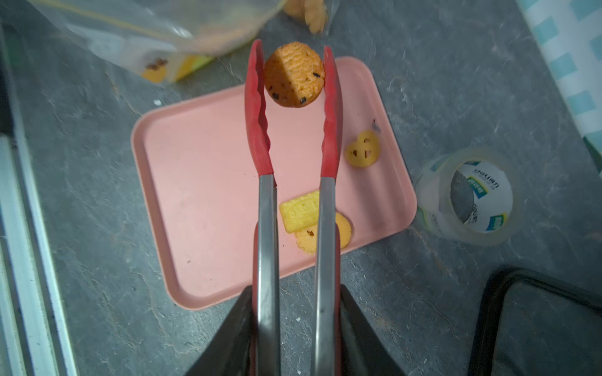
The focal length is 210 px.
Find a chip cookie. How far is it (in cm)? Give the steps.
Pixel: (293, 69)
Edges: (270, 55), (318, 96)
Size in the image = sqrt((318 - 270)**2 + (96 - 55)**2) = 63 px
Real size ~ 3.9 cm
Depth = focal length * real size / size in the image = 210 * 3.9 / 63 = 13.0 cm
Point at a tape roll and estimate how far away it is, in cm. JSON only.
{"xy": [488, 171], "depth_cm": 25.3}
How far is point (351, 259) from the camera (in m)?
0.26
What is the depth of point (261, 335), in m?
0.07
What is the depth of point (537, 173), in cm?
29.7
